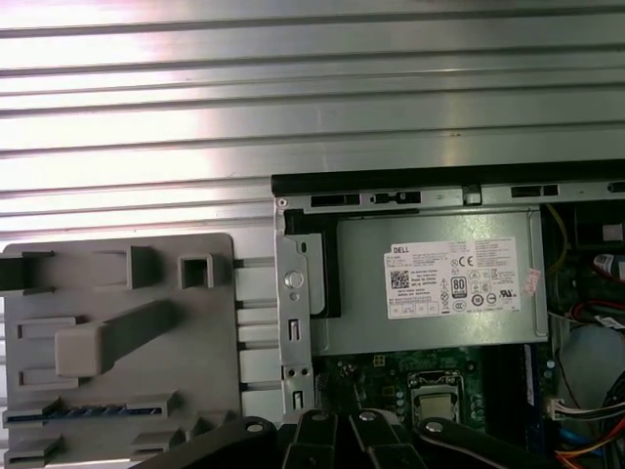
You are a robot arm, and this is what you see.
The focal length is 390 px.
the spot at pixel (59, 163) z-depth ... 14.8 in
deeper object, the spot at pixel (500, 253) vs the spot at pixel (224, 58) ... The spot at pixel (224, 58)
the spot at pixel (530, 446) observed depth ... 13.5 in
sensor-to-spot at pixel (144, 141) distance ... 14.9 in
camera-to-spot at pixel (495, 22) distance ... 15.3 in
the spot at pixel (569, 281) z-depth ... 14.0 in
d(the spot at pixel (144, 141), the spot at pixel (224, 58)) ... 4.5 in
